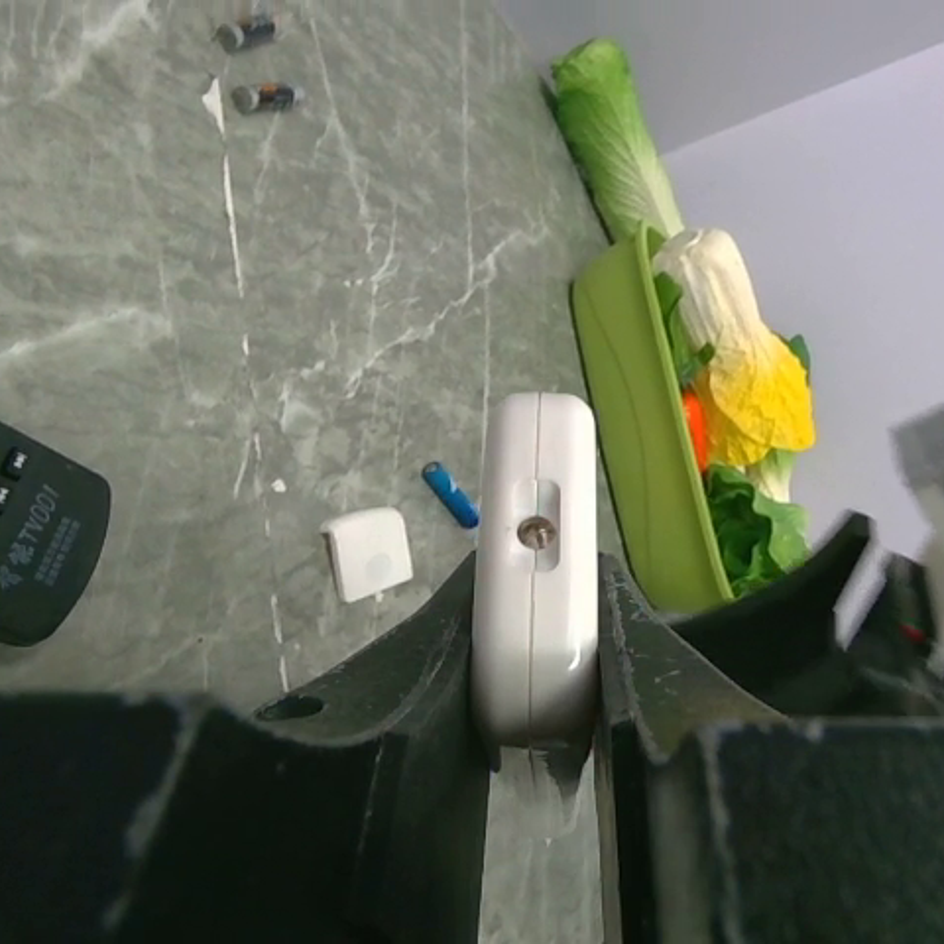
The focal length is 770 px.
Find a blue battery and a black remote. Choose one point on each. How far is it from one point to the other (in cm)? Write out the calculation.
Blue battery: pixel (437, 476), depth ≈ 39.6 cm
Black remote: pixel (30, 510), depth ≈ 18.4 cm
Offset in the image plane ≈ 6.0 cm
Depth offset = 39.6 - 18.4 = 21.2 cm
Straight-line distance = √(offset in the image plane² + depth offset²) = √(6.0² + 21.2²) = 22.0 cm
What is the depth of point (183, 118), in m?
0.297
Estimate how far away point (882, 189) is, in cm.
83.0
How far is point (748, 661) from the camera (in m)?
0.308
